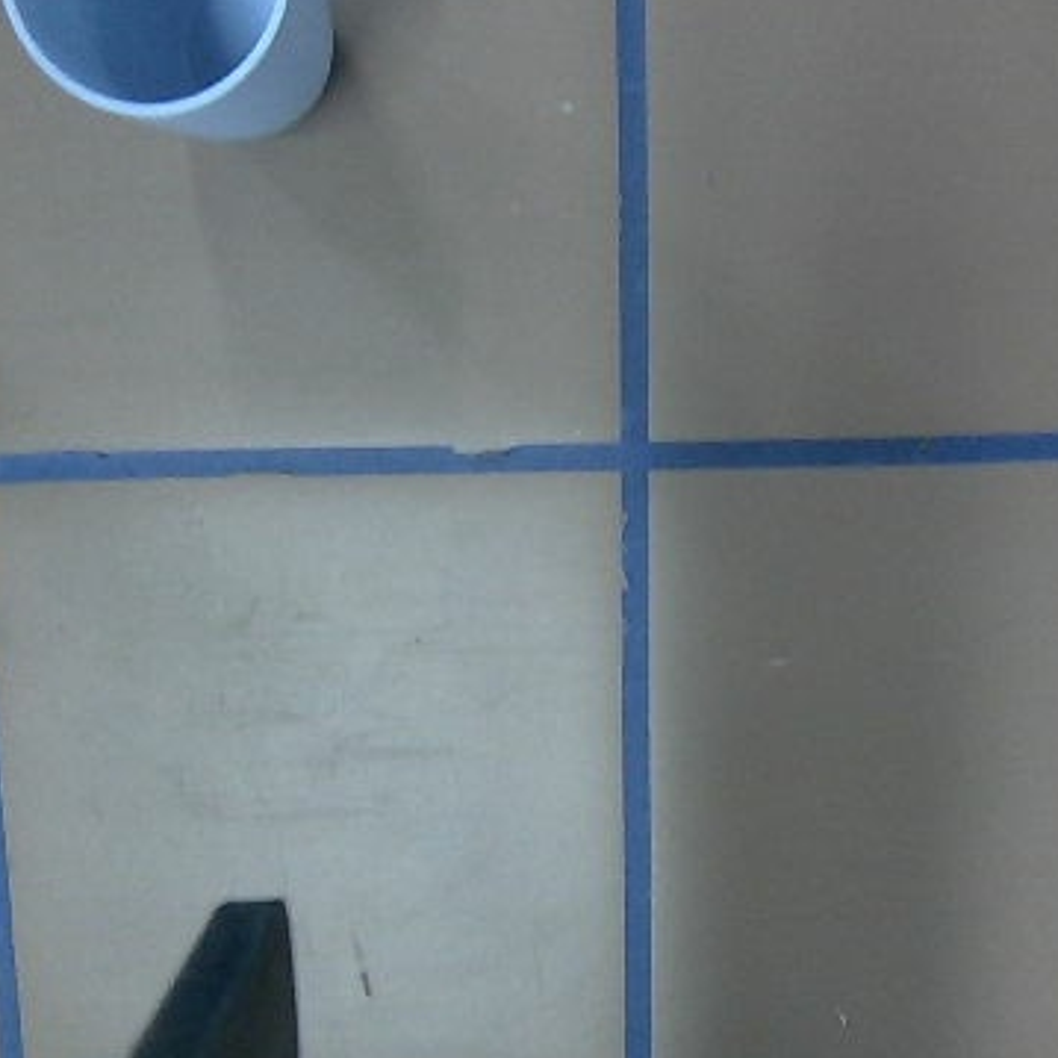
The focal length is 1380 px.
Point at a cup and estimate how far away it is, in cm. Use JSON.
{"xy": [172, 4], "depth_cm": 44.9}
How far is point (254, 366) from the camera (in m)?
0.48
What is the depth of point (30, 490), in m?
0.49
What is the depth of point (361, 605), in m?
0.49
